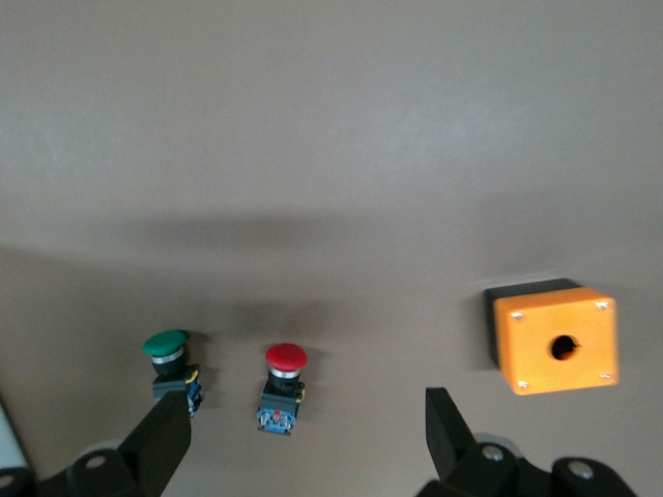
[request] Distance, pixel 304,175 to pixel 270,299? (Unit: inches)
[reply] Around 4.7 inches.
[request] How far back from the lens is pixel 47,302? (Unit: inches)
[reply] Around 15.2 inches.
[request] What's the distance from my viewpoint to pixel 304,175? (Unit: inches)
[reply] Around 13.9 inches.
